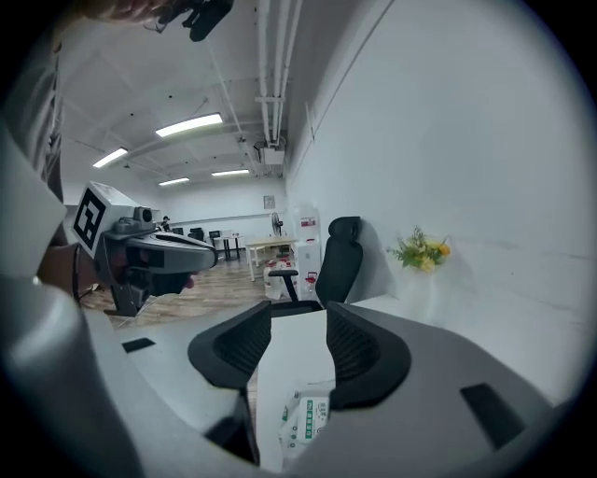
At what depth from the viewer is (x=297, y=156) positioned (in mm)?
2533

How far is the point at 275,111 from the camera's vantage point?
1664 millimetres

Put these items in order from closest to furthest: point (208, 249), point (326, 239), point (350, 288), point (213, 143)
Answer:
point (208, 249) < point (350, 288) < point (326, 239) < point (213, 143)

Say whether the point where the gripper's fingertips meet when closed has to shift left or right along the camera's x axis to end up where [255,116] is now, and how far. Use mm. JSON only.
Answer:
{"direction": "left", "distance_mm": 990}

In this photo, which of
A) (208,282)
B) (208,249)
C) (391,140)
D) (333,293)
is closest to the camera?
(208,249)

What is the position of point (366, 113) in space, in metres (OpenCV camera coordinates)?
(0.364, -0.669, 0.588)

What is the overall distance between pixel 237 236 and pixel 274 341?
15.020 ft

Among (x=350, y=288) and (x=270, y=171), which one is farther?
(x=270, y=171)

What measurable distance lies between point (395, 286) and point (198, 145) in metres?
4.874

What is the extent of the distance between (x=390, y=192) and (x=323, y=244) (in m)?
1.141

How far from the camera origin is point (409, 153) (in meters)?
0.420

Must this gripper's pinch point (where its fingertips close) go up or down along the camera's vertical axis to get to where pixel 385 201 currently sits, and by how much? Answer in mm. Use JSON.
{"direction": "up", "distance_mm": 217}

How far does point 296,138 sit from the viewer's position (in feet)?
7.934

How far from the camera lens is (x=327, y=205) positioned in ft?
4.553

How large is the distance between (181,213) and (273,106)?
5.468 metres

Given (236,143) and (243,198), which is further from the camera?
(243,198)

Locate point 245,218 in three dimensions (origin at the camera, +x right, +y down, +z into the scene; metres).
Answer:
(-1.993, -0.613, 5.020)

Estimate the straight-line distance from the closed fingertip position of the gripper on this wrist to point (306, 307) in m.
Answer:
0.643

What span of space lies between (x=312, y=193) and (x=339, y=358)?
1905 mm

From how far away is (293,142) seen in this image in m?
2.716

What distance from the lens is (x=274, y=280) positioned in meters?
2.147

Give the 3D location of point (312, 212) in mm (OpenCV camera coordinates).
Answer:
(164, -285, 1720)

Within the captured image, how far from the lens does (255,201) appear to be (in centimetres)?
499.9

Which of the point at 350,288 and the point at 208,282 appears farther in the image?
the point at 208,282

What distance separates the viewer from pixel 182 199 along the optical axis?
15.176 feet

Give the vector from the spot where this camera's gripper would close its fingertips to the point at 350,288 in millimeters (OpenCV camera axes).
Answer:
(278, 233, 600)

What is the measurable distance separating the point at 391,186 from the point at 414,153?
17.8 centimetres
